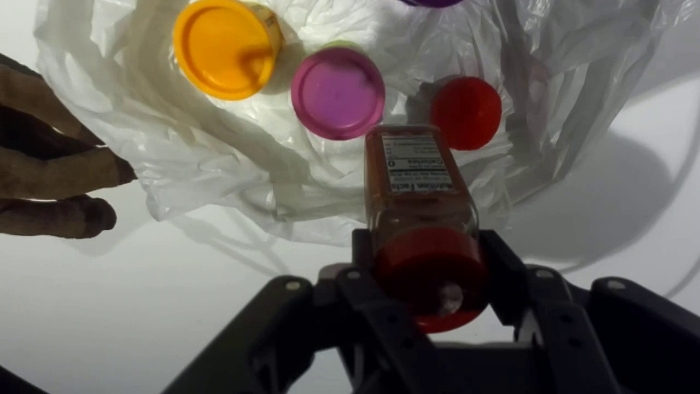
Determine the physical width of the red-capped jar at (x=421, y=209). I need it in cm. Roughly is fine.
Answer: 4cm.
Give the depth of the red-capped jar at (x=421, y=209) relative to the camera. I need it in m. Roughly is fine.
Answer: 0.16m.
